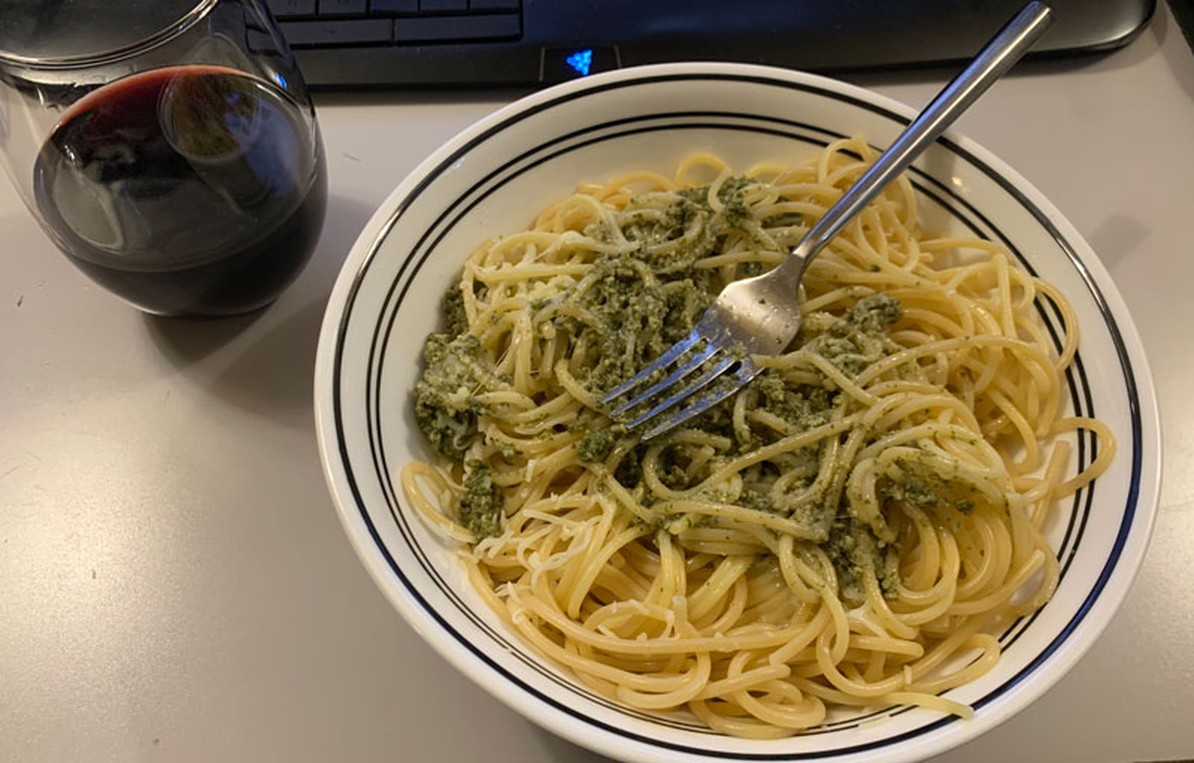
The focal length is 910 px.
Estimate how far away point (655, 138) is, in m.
0.276
